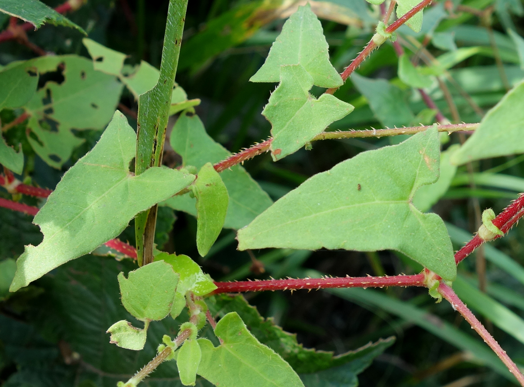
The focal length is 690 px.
Query: gripper aperture needed for the pink stem segment at <320, 283>? Give it in mm. Number only.
Result: 2
Query: How long is the pink stem segment at <320, 283>? Give it in mm. Number only.
Result: 49
Query: What's the camera depth reading for the pink stem segment at <320, 283>? Give it in mm. Number only.
Result: 161
